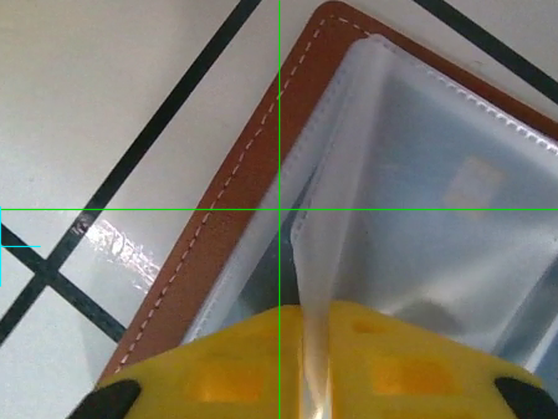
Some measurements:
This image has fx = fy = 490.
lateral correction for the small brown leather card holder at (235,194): left
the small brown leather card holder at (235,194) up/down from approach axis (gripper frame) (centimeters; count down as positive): -1.6
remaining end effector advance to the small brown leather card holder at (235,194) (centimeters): 2.3
